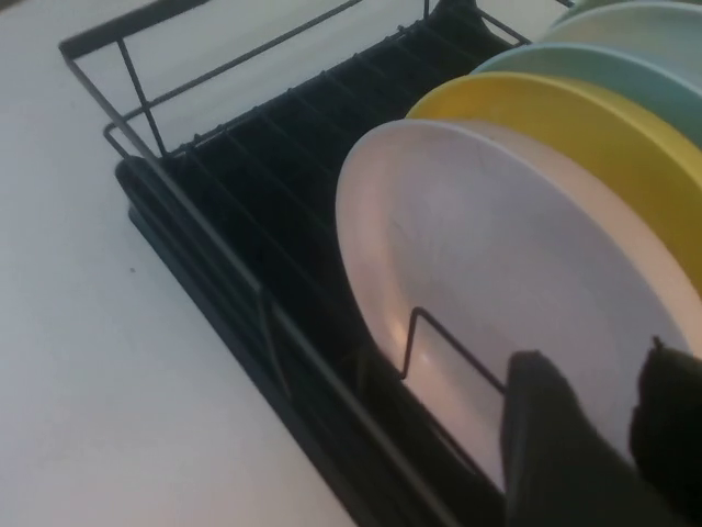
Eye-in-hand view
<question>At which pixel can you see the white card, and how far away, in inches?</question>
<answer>Not in view.</answer>
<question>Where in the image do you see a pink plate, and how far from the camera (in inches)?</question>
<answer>(482, 276), 10 inches</answer>
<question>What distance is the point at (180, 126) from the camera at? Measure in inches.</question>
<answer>20</answer>
